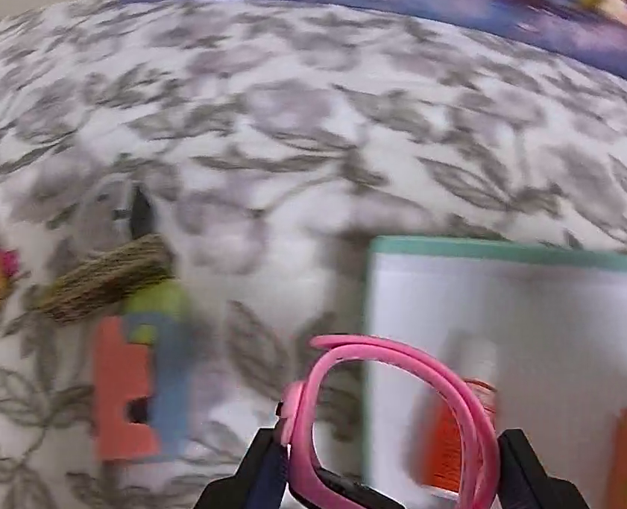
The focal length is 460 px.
Along the camera's viewing axis, point <197, 431> is 7.8 inches out.
Between point <495, 305> and point <347, 45>, the object deeper in the scene is point <347, 45>.
The range from the camera to point <41, 79> is 13.6 inches.
The distance from the camera to point <88, 461> is 7.4 inches.
Weighing point <191, 95> against point <110, 426> for camera distance, the nearer is point <110, 426>.
The Euclidean distance from point <197, 431> to point <191, 95> measures 9.1 inches.
